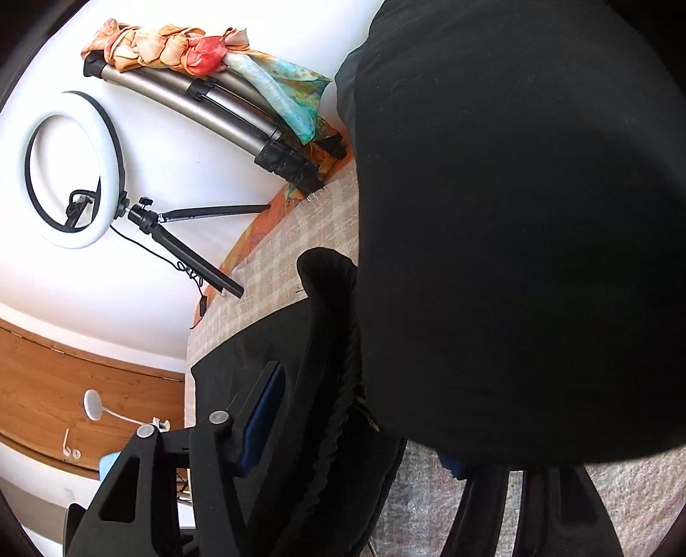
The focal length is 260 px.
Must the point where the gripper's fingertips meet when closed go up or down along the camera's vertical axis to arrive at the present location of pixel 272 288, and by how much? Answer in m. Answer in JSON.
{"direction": "up", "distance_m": 0.044}

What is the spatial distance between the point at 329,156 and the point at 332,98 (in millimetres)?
63

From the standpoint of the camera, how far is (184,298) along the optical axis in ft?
2.192

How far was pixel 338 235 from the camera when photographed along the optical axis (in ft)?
0.643

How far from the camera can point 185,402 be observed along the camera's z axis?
56.1 cm

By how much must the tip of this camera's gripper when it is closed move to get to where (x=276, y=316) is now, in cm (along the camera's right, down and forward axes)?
(-6.4, -1.8, 10.6)

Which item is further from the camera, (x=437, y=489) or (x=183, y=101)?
(x=183, y=101)

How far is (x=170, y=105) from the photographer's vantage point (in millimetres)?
140

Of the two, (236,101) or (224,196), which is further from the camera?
(224,196)

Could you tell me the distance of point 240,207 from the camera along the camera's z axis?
0.335m

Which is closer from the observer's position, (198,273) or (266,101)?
(266,101)

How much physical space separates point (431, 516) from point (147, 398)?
6.012 ft

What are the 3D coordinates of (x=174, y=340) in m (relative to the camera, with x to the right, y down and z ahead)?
(-0.850, 0.218, 1.098)

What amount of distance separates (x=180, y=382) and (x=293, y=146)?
186.1 cm

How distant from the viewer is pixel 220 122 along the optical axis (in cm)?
16.5

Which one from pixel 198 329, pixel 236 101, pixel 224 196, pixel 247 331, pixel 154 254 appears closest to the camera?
pixel 236 101

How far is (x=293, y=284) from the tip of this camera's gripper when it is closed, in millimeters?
118

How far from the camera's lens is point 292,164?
0.676 ft

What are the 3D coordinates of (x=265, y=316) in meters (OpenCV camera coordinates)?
(-0.081, 0.020, 0.255)

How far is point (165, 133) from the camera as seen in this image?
217 mm

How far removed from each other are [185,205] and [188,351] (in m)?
0.439

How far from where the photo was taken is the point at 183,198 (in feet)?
1.071

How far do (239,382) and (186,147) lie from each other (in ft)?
0.960

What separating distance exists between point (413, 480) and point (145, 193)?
46.4 cm

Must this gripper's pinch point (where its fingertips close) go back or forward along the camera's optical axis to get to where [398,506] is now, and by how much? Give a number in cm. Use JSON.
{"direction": "back", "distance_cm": 2.9}

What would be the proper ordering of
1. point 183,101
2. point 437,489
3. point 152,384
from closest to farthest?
point 437,489
point 183,101
point 152,384

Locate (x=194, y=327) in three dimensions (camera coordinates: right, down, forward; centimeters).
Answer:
(-39.7, 8.3, 60.8)
